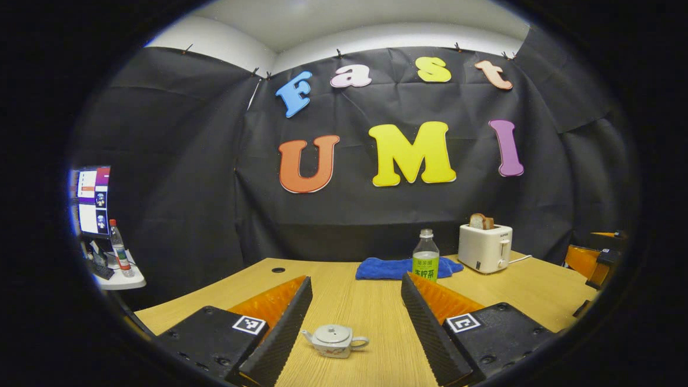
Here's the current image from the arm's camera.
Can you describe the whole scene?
A fisheye view shows a wooden table with a small teapot, a bottle with a green label, a blue cloth and a white toaster holding bread. Black gripper jaws with orange parts and square markers reach in from the bottom. Behind the table, colourful letters spelling "Fast UMI" hang on a black cloth backdrop.
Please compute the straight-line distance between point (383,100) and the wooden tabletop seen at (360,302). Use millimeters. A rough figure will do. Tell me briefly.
Somewhere around 903 millimeters.
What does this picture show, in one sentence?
A gripper's open jaws face a small teapot on a wooden table, with a bottle, a blue cloth and a toaster farther back in front of a black backdrop with colourful letters.
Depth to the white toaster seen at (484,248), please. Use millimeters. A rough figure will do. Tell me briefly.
It's about 414 millimeters away.
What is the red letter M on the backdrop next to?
The M is yellow, not red; it's between the U and the I.
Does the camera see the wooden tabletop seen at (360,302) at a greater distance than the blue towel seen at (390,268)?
Nope.
